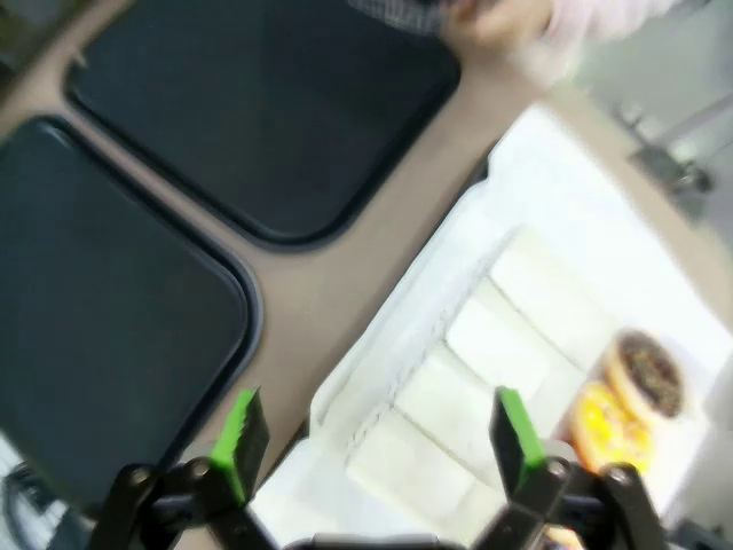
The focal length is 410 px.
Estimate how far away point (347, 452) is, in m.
0.251
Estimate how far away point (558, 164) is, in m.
0.318
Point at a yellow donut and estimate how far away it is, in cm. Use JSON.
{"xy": [596, 423], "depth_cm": 26.5}
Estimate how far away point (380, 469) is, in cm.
24.6
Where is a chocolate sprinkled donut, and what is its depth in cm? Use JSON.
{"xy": [649, 371], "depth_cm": 27.5}
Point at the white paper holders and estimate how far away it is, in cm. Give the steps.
Location: (481, 384)
Endpoints: (445, 446), (493, 387)
Size in pixels = sqrt((493 - 445)**2 + (446 - 387)**2) = 76 px
Physical size ~ 5.0 cm
Depth = focal length * physical size / size in pixels = 410 * 5.0 / 76 = 27.0 cm
